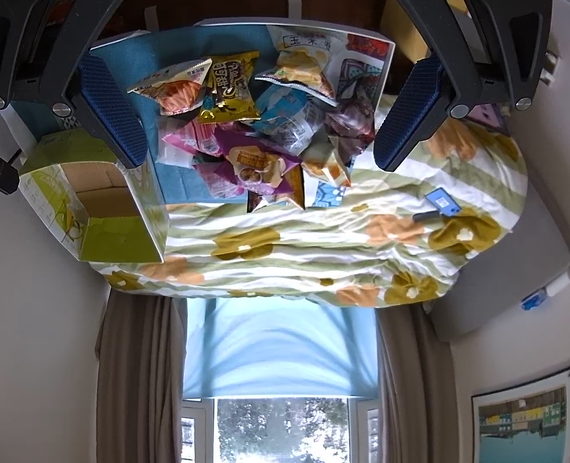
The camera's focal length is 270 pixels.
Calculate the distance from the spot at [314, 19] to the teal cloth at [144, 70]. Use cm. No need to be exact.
29 cm

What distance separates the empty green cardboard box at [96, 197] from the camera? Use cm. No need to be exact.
56 cm

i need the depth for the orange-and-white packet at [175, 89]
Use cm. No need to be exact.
32 cm

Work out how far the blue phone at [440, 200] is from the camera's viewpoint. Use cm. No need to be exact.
93 cm

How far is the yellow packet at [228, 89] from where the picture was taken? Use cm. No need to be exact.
35 cm

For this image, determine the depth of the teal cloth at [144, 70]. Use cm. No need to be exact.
35 cm

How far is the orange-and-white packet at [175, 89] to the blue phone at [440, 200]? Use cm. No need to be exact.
97 cm

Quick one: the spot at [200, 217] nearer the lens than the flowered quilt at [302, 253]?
yes

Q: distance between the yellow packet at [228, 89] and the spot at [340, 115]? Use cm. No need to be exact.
17 cm

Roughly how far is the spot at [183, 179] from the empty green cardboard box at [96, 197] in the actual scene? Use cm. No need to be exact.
25 cm

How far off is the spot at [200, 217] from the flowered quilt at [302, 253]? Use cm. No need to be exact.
48 cm

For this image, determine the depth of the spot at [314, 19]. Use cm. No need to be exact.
33 cm

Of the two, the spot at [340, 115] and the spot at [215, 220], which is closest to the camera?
the spot at [340, 115]

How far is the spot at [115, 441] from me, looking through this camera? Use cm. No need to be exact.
98 cm

